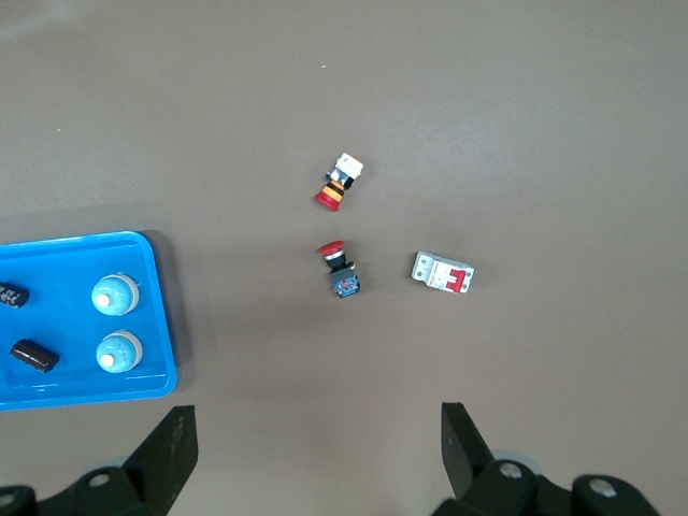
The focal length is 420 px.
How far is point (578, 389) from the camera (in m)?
0.635
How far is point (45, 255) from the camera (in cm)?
64.7
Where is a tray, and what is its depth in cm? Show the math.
Position in the image: (60, 269)
Opposite edges: (74, 238), (89, 402)
Apparent span = sqrt((89 - 74)^2 + (402 - 238)^2) = 165 px
Real span ≈ 26.5 cm
Distance = focal length * real span / apparent span = 420 * 26.5 / 165 = 67.5 cm
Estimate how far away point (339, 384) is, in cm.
65.7
